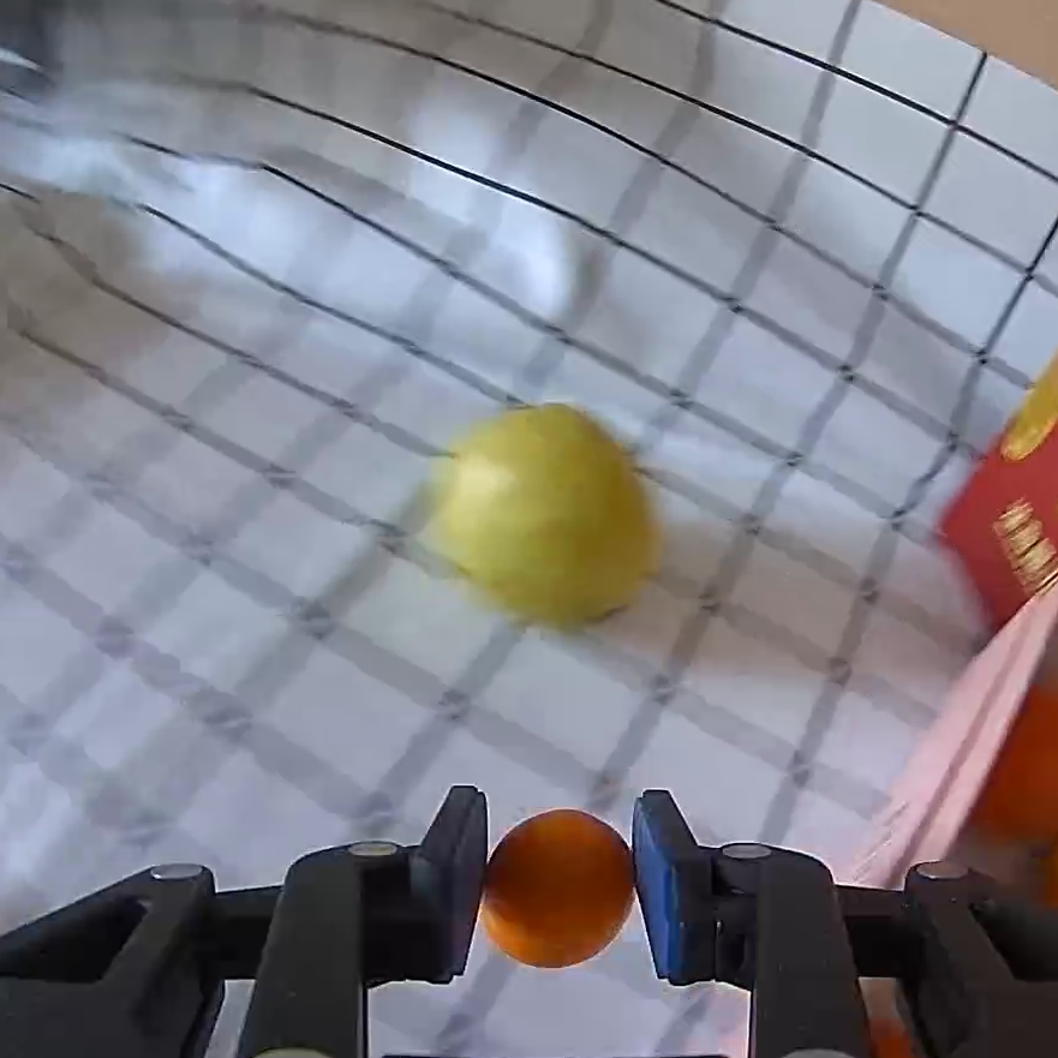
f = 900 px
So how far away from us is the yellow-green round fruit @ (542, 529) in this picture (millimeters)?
231 millimeters

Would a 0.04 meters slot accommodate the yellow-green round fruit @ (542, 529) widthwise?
No

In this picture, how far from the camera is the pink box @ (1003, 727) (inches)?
7.7 inches

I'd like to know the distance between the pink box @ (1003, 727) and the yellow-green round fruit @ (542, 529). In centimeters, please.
12.7 centimeters

